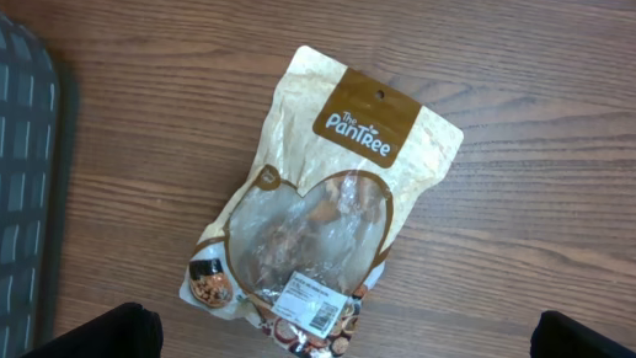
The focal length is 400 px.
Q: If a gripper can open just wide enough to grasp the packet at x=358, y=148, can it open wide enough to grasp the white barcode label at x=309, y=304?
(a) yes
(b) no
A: (a)
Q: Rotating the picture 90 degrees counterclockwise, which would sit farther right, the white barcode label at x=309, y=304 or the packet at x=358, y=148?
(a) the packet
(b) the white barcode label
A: (b)
